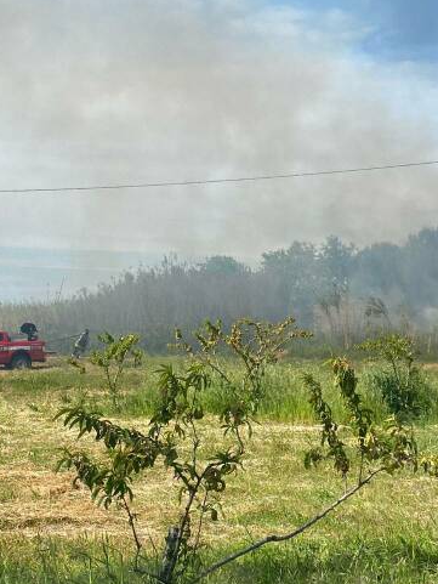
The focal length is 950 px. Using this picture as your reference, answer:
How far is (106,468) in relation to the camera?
4.56 meters

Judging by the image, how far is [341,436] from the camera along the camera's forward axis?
41.2ft

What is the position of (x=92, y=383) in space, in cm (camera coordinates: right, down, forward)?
(-295, 213, 2240)

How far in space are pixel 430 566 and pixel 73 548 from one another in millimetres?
2298

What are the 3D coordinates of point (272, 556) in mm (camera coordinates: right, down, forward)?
(333, 1651, 5966)

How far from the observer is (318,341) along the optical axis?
38.8 metres

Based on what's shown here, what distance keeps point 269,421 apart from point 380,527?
7563 millimetres

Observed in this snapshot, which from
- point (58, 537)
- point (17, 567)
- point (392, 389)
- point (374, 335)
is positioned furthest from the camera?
point (374, 335)

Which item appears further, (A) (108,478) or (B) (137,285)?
(B) (137,285)

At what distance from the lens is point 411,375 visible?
14840 mm

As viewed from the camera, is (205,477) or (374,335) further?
(374,335)

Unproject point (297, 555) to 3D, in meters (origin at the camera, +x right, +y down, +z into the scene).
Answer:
(0.49, 1.64, 5.95)

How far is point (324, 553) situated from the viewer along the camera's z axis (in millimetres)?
6030

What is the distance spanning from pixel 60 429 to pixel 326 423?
349 inches

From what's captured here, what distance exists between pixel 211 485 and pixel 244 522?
8.90 ft

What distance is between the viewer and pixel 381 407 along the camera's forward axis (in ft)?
47.5

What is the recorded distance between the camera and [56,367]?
32.2 meters

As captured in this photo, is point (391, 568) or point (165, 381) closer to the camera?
point (165, 381)

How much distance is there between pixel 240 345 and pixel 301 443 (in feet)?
12.3

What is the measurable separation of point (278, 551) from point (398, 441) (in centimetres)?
155

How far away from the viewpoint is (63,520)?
7.68 m

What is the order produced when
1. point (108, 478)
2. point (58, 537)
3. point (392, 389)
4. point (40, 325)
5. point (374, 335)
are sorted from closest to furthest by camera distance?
point (108, 478), point (58, 537), point (392, 389), point (374, 335), point (40, 325)

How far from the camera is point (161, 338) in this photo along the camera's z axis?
1665 inches
